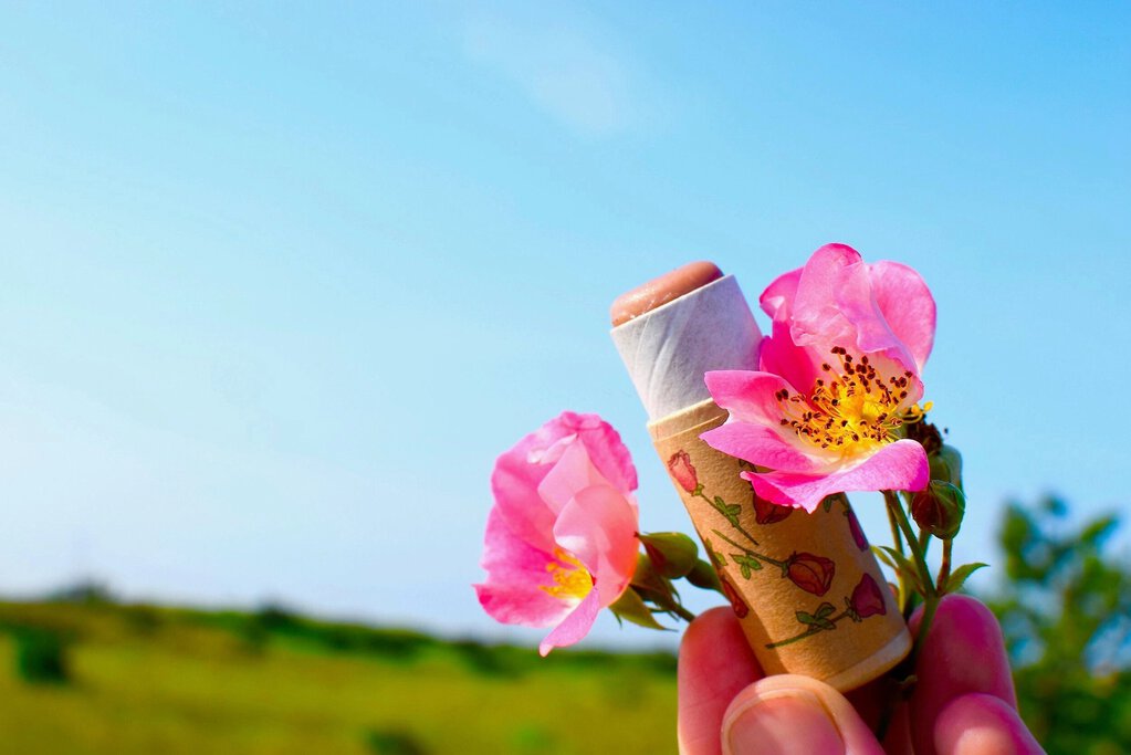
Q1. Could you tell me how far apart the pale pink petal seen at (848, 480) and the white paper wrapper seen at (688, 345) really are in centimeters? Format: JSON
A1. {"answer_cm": 3.6}

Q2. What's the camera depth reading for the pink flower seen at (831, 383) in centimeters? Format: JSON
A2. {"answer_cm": 22.9}

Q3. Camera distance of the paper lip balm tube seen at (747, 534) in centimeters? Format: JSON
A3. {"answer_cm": 23.5}

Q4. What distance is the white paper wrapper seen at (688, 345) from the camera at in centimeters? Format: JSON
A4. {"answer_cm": 23.5}

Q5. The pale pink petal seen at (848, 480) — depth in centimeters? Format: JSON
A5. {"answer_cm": 20.9}

